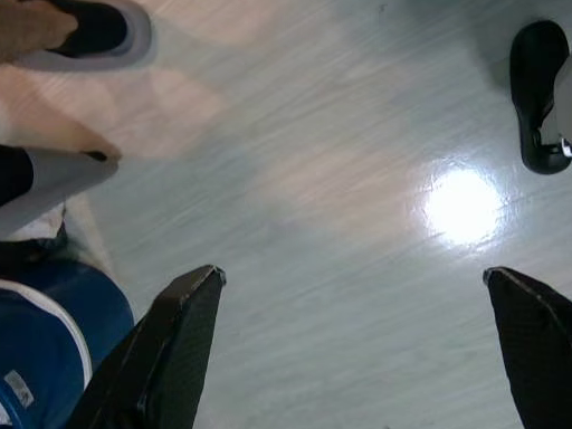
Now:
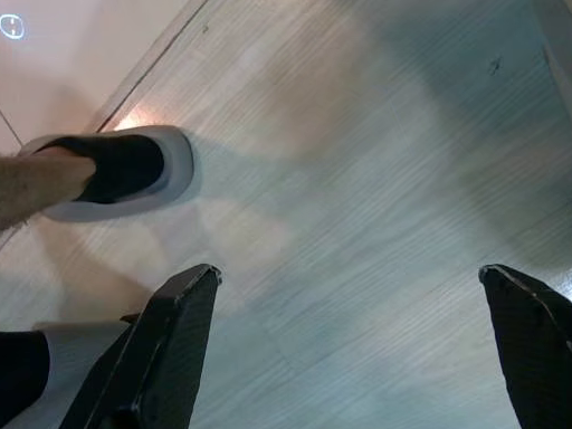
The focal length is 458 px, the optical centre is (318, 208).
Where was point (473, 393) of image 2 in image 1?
[335, 229]
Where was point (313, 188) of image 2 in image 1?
[245, 73]
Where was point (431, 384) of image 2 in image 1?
[309, 221]
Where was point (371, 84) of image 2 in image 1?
[299, 2]
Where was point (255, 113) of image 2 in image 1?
[207, 5]
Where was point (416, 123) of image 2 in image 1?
[326, 38]
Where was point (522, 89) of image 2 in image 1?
[399, 29]
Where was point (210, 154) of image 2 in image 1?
[166, 32]
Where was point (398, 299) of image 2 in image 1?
[295, 162]
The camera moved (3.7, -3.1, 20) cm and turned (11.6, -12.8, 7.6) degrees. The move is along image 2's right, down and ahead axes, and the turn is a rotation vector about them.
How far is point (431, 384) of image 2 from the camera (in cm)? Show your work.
In image 1: (309, 221)
Lens distortion: small
Without the rotation = (309, 221) rotated by (-11.6, 12.8, -7.6) degrees = (422, 311)
Parallax in y = 311 - 384 = -73 px
Pixels from centre = 311 - 208 = 103 px
Depth = (focal length * move down - pixels from centre * move ahead) / parallax = (458 * (-3.1) - 103 * 20) / (-73) = (-1419.8 - 2060) / (-73) = -3479.8 / (-73) = 47.7 cm
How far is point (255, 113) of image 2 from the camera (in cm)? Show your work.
In image 1: (207, 5)
Lens distortion: small
Without the rotation = (207, 5) rotated by (-11.6, 12.8, -7.6) degrees = (297, 121)
Parallax in x = 297 - 255 = 42 px
Pixels from centre = 297 - 318 = -21 px
Depth = (focal length * move right - pixels from centre * move ahead) / parallax = (458 * 3.7 - (-21) * 20) / 42 = (1694.6 - (-420)) / 42 = 2114.6 / 42 = 50.3 cm
